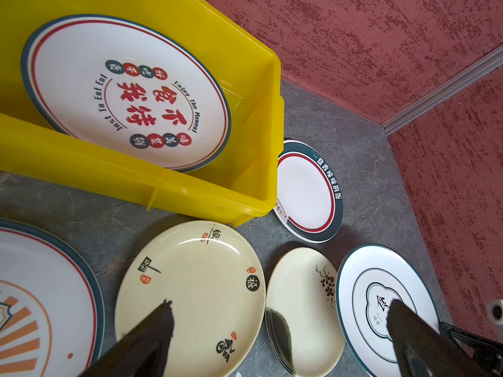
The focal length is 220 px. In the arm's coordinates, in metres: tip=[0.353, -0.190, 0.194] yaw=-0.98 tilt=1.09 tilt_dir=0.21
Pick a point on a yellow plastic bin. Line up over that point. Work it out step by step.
Yellow plastic bin: pixel (228, 192)
Going straight down, the gripper lands at: (178, 317)
Error right in the picture ≈ 0.003 m
Error up in the picture ≈ 0.093 m
Picture right, in the arm's axes = (cos(yaw), sin(yaw)) = (cos(-0.98), sin(-0.98)) = (0.557, -0.830)
Picture up, in the arm's axes = (-sin(yaw), cos(yaw)) = (0.830, 0.557)
Move = error right · picture right + error up · picture up = 0.003 · (0.557, -0.830) + 0.093 · (0.830, 0.557) = (0.079, 0.049) m
Target = tip + move = (0.353, -0.190) + (0.079, 0.049) = (0.432, -0.141) m
Distance to move = √(0.079² + 0.049²) = 0.093 m
Lined up already (within 0.02 m)? 0.093 ≥ 0.02, so no
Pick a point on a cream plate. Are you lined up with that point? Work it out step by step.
Cream plate: pixel (197, 266)
Going straight down, the gripper lands at: (178, 317)
Error right in the picture ≈ 0.013 m
Error up in the picture ≈ 0.048 m
Picture right, in the arm's axes = (cos(yaw), sin(yaw)) = (cos(-0.98), sin(-0.98)) = (0.557, -0.830)
Picture up, in the arm's axes = (-sin(yaw), cos(yaw)) = (0.830, 0.557)
Move = error right · picture right + error up · picture up = 0.013 · (0.557, -0.830) + 0.048 · (0.830, 0.557) = (0.047, 0.016) m
Target = tip + move = (0.353, -0.190) + (0.047, 0.016) = (0.400, -0.174) m
Distance to move = √(0.047² + 0.016²) = 0.050 m
Lined up (within 0.02 m)? 0.050 ≥ 0.02, so no
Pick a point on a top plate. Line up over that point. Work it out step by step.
Top plate: pixel (119, 88)
Going straight down, the gripper lands at: (178, 317)
Error right in the picture ≈ -0.113 m
Error up in the picture ≈ 0.218 m
Picture right, in the arm's axes = (cos(yaw), sin(yaw)) = (cos(-0.98), sin(-0.98)) = (0.557, -0.830)
Picture up, in the arm's axes = (-sin(yaw), cos(yaw)) = (0.830, 0.557)
Move = error right · picture right + error up · picture up = -0.113 · (0.557, -0.830) + 0.218 · (0.830, 0.557) = (0.118, 0.215) m
Target = tip + move = (0.353, -0.190) + (0.118, 0.215) = (0.471, 0.025) m
Distance to move = √(0.118² + 0.215²) = 0.245 m
Lined up already (within 0.02 m)? 0.245 ≥ 0.02, so no
